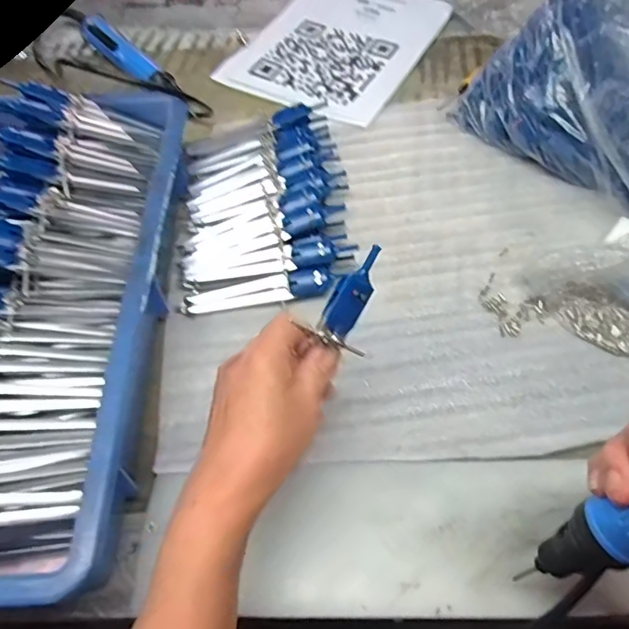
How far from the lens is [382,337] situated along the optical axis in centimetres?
42.2

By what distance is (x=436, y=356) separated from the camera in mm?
414

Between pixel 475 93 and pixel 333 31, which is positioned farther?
pixel 333 31

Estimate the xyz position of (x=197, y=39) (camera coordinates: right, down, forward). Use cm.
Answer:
(-15.7, -36.9, 70.6)

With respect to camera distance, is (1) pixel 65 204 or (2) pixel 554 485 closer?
(2) pixel 554 485

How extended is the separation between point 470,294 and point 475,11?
0.455 meters

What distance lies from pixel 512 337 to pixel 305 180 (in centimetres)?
23.0

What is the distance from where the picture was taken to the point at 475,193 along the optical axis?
525 mm

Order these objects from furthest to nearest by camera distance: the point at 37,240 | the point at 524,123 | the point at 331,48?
the point at 331,48 > the point at 524,123 > the point at 37,240

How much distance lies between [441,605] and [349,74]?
1.903 ft

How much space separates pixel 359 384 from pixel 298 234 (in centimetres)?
14.6

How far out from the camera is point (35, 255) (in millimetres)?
394

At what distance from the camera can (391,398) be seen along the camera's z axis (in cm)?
39.3

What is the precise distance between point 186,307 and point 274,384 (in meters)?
0.196

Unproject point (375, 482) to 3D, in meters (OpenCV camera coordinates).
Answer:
(0.042, 0.114, 0.356)

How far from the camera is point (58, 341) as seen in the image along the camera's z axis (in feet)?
1.251

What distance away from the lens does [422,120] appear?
0.591 m

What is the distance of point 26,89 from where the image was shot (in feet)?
1.556

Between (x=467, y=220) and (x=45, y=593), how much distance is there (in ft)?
1.418

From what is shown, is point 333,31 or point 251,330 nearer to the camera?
point 251,330

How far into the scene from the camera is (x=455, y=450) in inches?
14.43

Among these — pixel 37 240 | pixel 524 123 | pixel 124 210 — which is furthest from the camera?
pixel 524 123

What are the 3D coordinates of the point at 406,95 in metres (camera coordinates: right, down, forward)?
(0.111, -0.261, 0.624)
